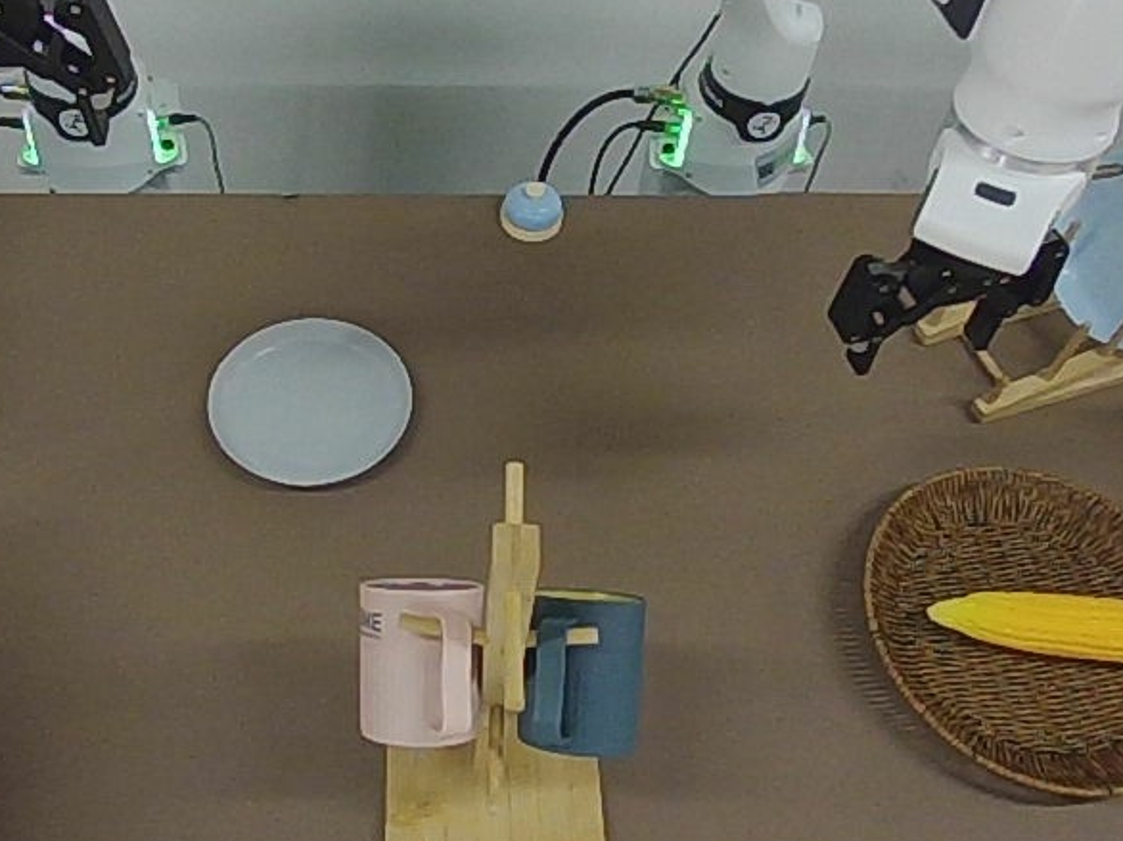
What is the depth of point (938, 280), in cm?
75.6
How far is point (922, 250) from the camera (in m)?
0.74
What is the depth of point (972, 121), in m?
0.66
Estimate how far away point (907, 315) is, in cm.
77.1
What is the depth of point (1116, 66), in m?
0.59
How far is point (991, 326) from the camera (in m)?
0.82
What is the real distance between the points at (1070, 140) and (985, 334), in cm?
21.7
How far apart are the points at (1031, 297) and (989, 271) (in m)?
0.10
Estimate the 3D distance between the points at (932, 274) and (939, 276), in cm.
0.8
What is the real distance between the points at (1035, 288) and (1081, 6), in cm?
25.9
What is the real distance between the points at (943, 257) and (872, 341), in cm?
8.2
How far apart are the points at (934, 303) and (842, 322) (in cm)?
5.8
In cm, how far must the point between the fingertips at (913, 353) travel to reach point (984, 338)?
4.8
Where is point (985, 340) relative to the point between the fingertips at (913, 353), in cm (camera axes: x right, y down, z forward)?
4.7, -0.9, -1.1
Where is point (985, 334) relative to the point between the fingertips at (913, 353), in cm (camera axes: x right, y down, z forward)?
4.5, -1.3, -1.5
